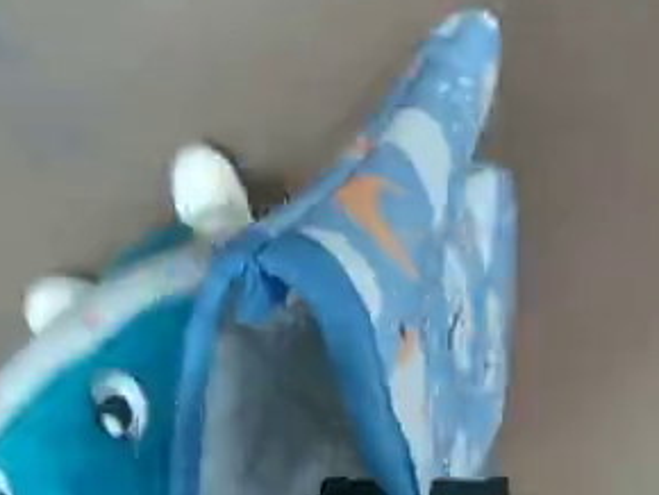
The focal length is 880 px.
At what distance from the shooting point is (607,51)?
1.490 feet

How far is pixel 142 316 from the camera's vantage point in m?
0.34

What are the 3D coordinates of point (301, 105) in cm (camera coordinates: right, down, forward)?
(-1.3, -7.3, 46.2)

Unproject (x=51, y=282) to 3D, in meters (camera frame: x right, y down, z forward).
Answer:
(-0.142, 0.018, 0.484)

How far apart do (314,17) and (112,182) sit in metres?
0.14

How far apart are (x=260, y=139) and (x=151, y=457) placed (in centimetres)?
19.6

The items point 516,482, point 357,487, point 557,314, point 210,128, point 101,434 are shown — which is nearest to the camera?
point 357,487

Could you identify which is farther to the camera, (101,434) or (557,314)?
(557,314)

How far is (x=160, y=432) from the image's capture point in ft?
1.07

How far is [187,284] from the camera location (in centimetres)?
35.0

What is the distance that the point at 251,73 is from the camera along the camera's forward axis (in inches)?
17.95

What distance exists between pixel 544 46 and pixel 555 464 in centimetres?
26.7

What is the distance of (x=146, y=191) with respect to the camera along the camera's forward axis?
1.565 ft

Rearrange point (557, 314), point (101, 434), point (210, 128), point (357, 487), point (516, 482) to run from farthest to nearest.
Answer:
point (516, 482) > point (557, 314) > point (210, 128) > point (101, 434) > point (357, 487)

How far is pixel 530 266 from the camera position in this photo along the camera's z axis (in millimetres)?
499

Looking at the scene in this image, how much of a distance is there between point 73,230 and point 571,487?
1.117ft

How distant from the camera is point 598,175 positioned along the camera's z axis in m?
0.48

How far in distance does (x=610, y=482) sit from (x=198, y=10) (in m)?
0.38

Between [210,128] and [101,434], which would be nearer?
[101,434]

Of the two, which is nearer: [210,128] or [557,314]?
[210,128]

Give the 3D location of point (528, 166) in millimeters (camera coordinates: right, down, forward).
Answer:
(110, -45, 477)

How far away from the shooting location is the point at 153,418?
32.6 cm

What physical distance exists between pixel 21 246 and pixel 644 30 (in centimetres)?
34.7
